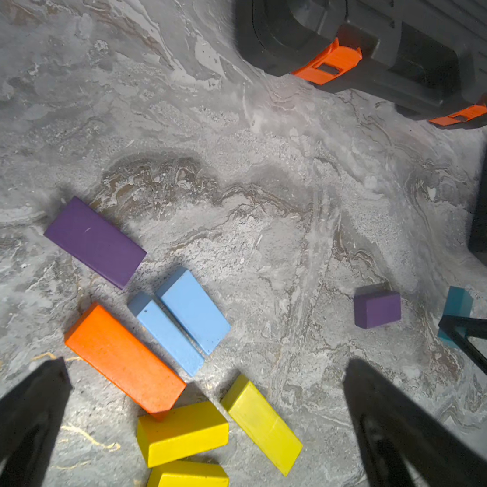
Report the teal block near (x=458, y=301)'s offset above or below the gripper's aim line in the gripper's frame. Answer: The TCP, moving up or down in gripper coordinates to center on the teal block near (x=458, y=301), needs to go 162mm down.
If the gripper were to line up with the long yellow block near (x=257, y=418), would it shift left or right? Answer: Hmm, right.
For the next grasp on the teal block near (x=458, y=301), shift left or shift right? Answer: Hmm, right.
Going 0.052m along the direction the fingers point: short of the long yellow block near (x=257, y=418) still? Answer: Yes.
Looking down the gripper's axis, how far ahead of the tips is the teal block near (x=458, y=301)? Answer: About 209mm.
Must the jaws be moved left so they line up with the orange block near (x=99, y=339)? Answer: Yes.
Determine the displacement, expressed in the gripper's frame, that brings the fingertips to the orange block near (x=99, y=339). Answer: Measured from the fingertips in gripper coordinates, the orange block near (x=99, y=339) lies 68mm to the left, 66mm down and 72mm forward.
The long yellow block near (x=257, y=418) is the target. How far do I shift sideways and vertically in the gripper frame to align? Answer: Move the gripper 43mm to the right and 165mm down.
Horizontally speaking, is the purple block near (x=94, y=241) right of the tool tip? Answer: No.
